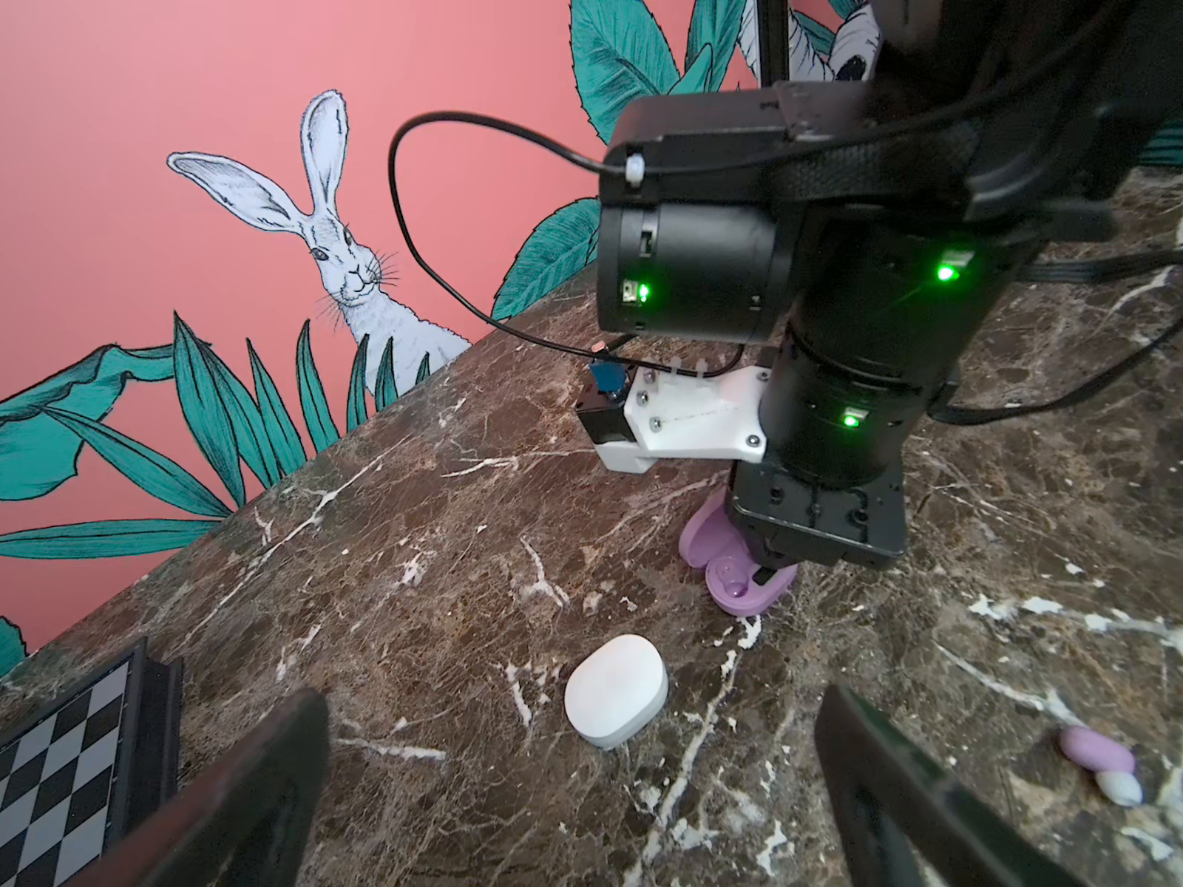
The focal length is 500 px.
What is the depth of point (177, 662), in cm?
42.5
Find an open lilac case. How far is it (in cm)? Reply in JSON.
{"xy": [762, 603], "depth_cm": 28.6}
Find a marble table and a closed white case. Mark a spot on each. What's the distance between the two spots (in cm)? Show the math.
Marble table: at (409, 553), depth: about 42.6 cm
Closed white case: at (614, 701), depth: about 26.8 cm
Difference in the image plane: about 16.5 cm
Depth difference = 42.6 - 26.8 = 15.8 cm
Straight-line distance = sqrt(difference in the image plane^2 + depth difference^2) = sqrt(16.5^2 + 15.8^2) = 22.8 cm
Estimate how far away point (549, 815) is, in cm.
26.5
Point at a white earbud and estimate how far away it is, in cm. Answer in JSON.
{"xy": [1119, 789], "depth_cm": 20.1}
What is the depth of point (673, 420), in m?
0.246
